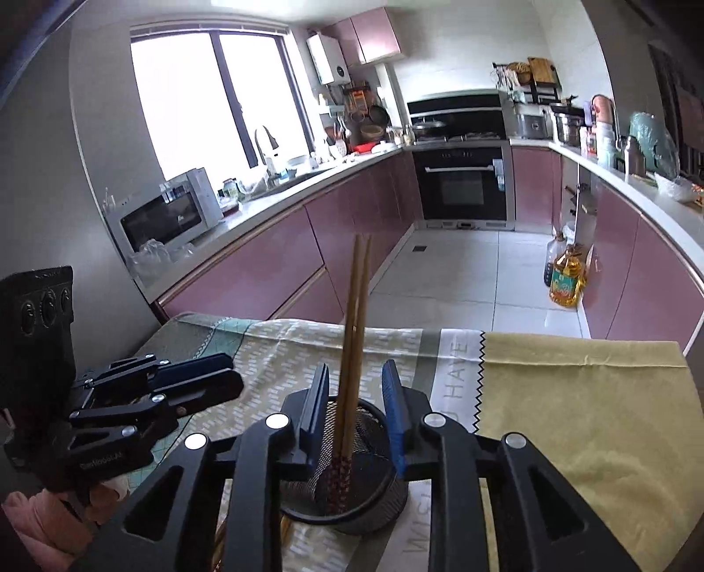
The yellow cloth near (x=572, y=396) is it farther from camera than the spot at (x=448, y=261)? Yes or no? No.
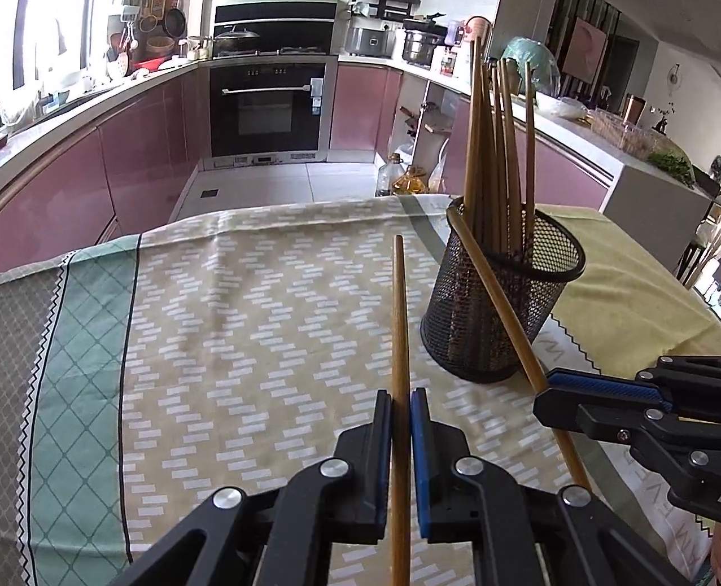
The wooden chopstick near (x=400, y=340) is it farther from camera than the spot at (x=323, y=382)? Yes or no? No.
